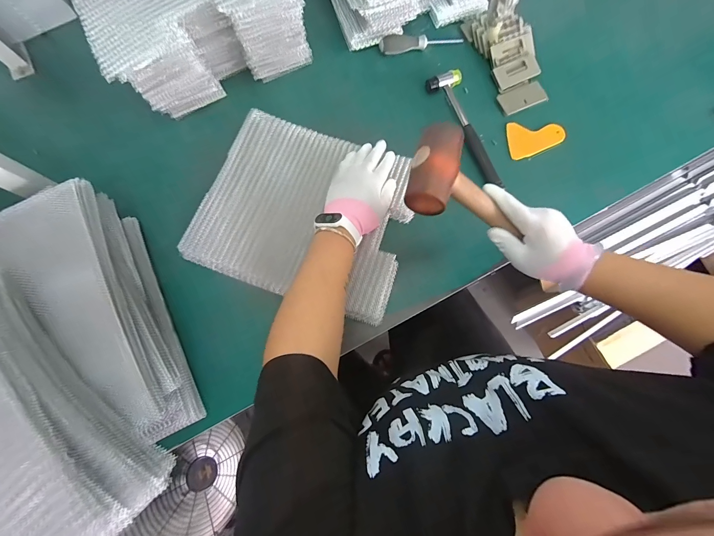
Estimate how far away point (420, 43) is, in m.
0.578
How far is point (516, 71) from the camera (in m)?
0.576
